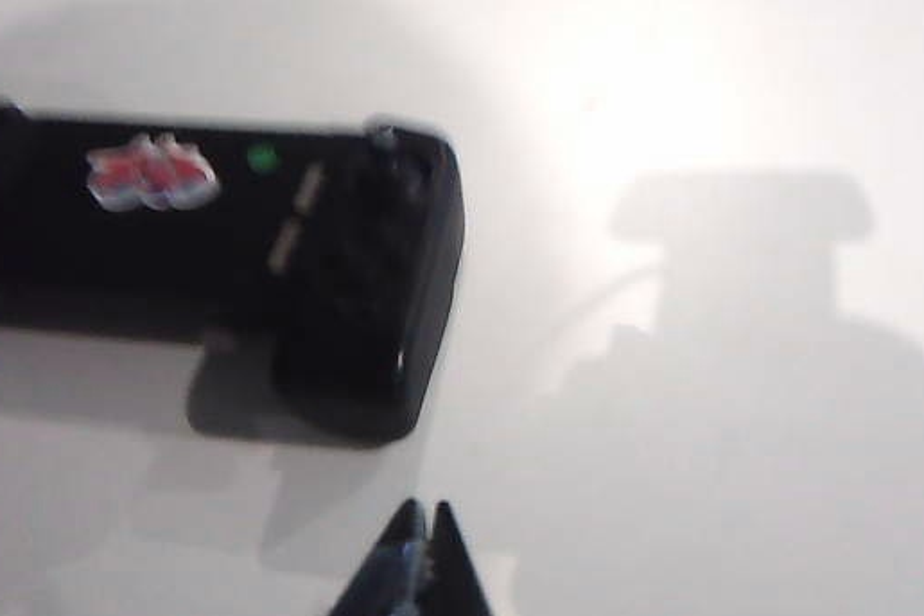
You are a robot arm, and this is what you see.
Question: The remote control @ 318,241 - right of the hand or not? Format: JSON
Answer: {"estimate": false}

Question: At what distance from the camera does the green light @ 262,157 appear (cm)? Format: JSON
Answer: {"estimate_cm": 28}

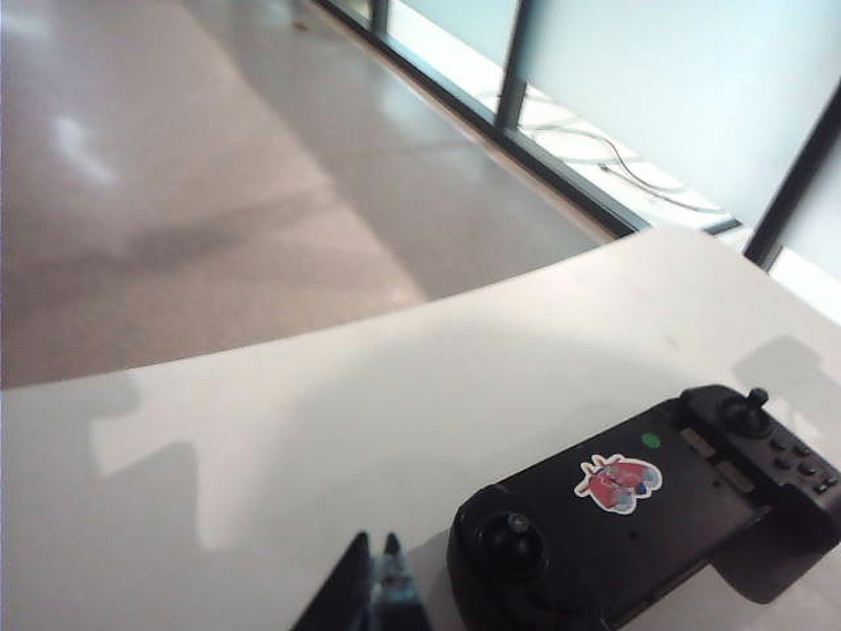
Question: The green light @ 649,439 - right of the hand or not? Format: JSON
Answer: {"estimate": true}

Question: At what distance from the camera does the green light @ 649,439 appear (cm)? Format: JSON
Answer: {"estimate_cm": 35}

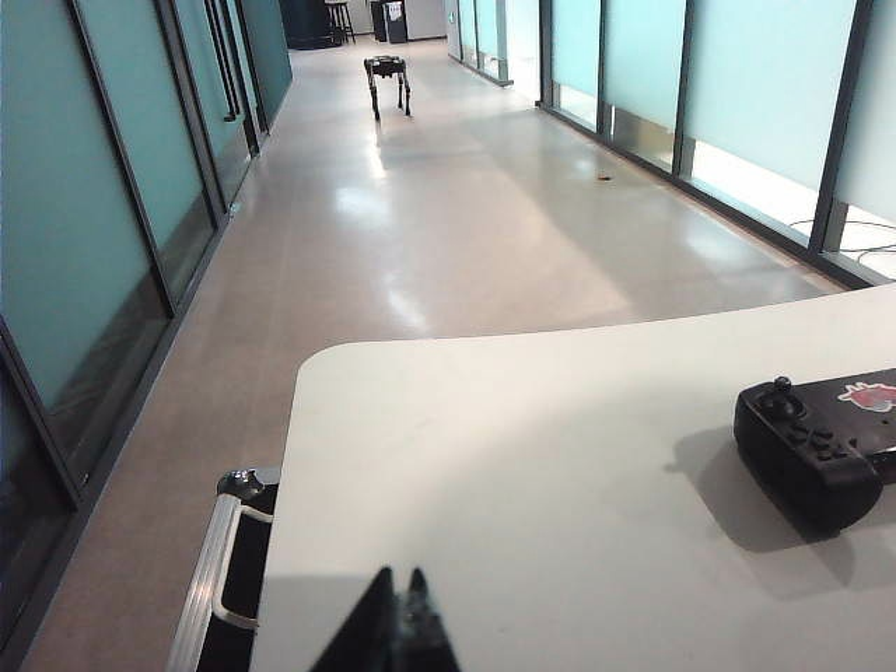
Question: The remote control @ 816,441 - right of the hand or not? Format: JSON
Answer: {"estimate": true}

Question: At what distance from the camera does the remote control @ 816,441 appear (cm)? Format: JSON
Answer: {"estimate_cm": 39}

